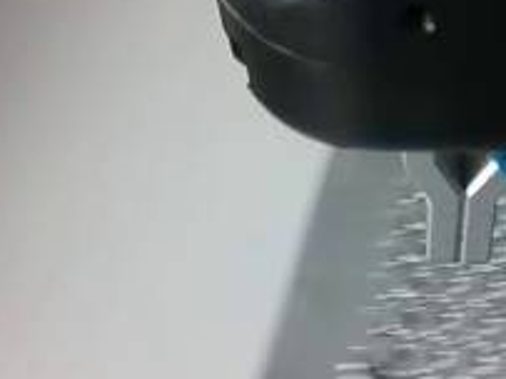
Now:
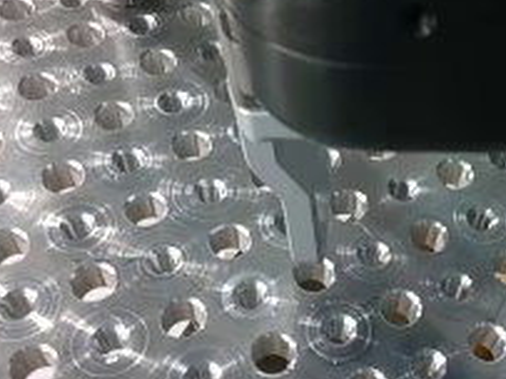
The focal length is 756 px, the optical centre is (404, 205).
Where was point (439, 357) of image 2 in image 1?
out of view
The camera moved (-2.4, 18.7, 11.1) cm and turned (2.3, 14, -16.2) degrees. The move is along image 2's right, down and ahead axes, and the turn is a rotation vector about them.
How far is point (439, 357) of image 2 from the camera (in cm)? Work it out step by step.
Match in image 1: out of view, so can't triangulate
Depth ≈ 15.8 cm
